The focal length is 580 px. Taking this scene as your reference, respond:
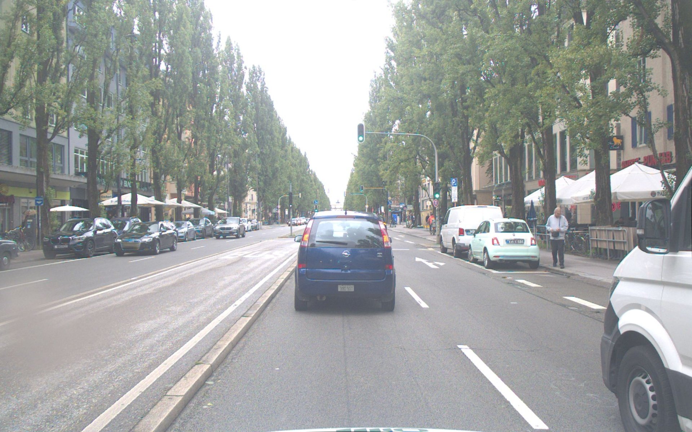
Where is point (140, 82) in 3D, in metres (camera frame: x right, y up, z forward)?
(-16.94, 9.93, 46.75)

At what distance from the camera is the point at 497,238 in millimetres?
17707

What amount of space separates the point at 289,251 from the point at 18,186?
83.5ft

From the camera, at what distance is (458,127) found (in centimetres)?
4424

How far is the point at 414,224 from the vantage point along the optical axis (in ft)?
238

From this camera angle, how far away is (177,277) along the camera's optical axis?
1385 cm

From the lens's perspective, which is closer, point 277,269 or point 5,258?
point 277,269

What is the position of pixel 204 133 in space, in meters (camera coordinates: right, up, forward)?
(-15.51, 7.97, 61.24)

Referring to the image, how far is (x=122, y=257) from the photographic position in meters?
24.4

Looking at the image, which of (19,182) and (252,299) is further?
(19,182)

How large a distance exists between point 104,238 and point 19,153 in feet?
60.4

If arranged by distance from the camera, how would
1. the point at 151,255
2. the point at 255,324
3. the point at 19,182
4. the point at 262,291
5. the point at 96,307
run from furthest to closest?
1. the point at 19,182
2. the point at 151,255
3. the point at 262,291
4. the point at 96,307
5. the point at 255,324

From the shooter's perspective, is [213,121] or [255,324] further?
[213,121]

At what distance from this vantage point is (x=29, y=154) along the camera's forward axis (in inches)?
1625

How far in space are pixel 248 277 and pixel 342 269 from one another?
5329 mm

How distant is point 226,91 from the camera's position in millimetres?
74388

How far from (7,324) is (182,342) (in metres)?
2.95

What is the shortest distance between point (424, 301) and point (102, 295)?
19.7ft

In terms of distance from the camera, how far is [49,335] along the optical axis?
22.9 ft

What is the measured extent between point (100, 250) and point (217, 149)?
158 feet

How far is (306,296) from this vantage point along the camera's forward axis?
9.06m

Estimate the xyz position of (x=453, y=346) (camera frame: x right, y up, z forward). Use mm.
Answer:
(1217, -1527, 6967)

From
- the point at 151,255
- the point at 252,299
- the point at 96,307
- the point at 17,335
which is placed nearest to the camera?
the point at 17,335
